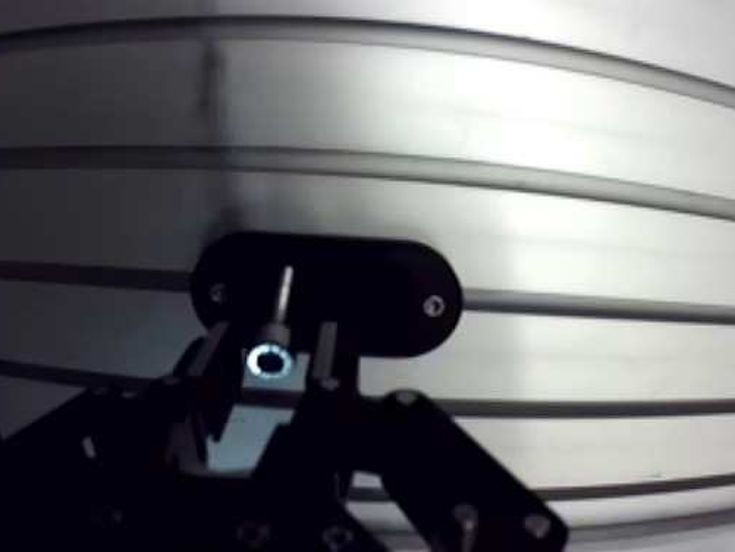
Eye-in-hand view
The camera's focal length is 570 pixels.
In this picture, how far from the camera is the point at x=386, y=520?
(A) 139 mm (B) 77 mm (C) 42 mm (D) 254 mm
(D)
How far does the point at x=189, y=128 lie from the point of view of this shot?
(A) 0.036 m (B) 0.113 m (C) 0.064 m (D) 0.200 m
(D)
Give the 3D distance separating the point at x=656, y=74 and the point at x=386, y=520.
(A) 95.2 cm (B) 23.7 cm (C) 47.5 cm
(B)
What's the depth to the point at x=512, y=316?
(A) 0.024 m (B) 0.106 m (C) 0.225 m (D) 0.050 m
(C)
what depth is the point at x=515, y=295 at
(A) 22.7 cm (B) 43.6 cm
(A)
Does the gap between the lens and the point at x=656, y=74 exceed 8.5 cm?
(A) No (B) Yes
(B)
